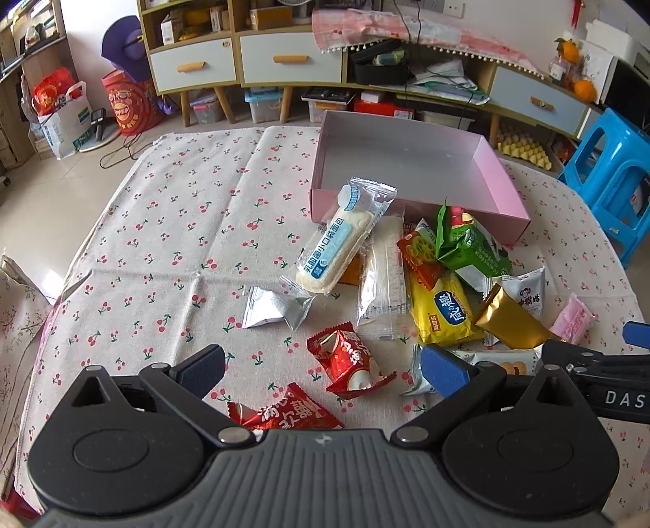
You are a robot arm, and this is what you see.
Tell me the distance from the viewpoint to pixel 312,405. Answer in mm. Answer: Pixel 312,405 sits about 201 millimeters away.
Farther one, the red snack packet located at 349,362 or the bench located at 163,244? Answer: The farther one is the bench.
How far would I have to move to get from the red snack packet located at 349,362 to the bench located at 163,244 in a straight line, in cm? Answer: Approximately 24.4 centimeters.
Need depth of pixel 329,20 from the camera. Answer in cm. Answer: Its depth is about 75.1 centimeters.
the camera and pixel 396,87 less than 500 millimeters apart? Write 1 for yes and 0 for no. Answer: 0
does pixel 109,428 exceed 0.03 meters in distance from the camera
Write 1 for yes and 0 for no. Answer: 1
